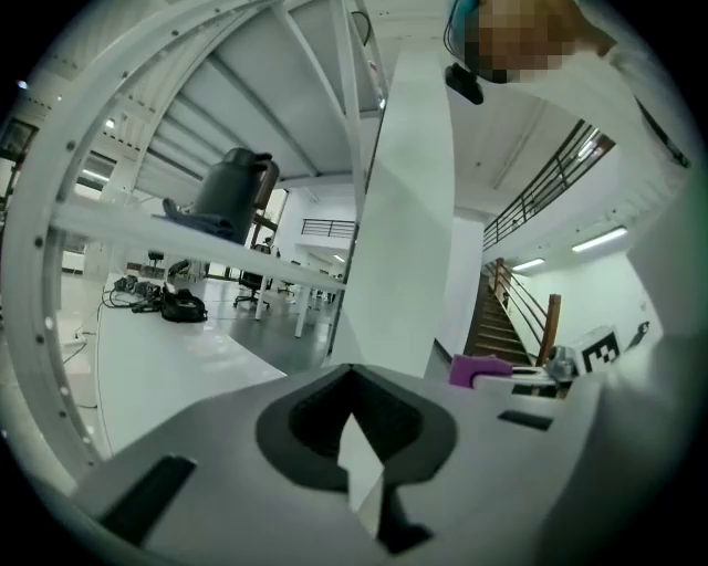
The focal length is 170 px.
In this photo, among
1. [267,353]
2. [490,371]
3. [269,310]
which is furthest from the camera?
[269,310]

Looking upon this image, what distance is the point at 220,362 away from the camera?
19.12 inches

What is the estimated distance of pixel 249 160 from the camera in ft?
0.868

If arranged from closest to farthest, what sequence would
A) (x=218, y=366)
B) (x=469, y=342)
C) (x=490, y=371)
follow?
(x=490, y=371)
(x=218, y=366)
(x=469, y=342)

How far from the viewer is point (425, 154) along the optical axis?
1.180 ft

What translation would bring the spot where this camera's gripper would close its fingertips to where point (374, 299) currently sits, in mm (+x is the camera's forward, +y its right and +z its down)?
(254, 36, -17)

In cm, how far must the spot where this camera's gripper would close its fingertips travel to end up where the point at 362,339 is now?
26.3

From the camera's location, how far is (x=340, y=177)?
57.9 cm

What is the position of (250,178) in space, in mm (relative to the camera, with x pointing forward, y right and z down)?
(266, -204, -205)

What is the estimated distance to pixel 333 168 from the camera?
55.7 centimetres

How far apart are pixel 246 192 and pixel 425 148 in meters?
0.453

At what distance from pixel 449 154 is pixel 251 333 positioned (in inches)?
84.71

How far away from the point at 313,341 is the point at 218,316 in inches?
50.95

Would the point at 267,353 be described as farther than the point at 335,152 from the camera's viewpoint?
Yes

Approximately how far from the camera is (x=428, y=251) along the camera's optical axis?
34.3 cm

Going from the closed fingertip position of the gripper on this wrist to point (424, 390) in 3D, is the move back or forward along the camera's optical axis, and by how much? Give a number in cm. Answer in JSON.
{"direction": "back", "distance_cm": 4.1}

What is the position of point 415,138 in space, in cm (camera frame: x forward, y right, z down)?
(37.0, 17.3, -40.8)

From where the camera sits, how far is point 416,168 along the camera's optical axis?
1.193 ft

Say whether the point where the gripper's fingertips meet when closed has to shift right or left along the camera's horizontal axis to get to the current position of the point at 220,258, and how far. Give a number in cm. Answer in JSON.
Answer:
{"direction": "left", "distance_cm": 14.6}

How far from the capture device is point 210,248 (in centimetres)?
13.1

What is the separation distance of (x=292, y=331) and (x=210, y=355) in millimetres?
1713

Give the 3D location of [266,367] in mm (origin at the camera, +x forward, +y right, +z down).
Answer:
(566, -344, 333)

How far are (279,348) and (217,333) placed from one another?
0.949 meters

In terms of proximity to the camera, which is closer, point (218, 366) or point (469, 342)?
point (218, 366)

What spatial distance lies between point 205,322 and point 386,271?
3.298 feet

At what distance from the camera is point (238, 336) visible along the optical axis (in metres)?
1.478

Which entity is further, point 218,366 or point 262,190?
point 218,366
